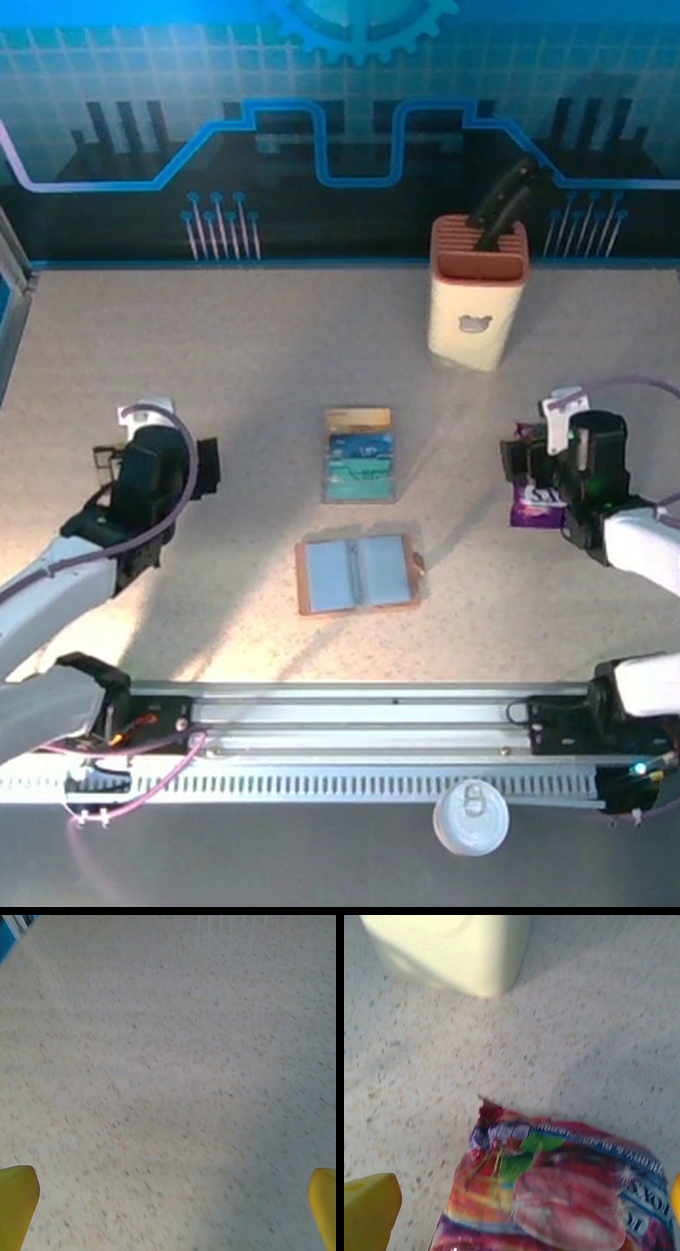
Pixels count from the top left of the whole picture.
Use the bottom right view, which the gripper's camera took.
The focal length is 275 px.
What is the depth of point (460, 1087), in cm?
19.0
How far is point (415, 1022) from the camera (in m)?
0.21
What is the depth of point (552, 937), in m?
0.29
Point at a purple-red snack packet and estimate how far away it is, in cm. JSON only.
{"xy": [565, 1188], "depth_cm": 12.2}
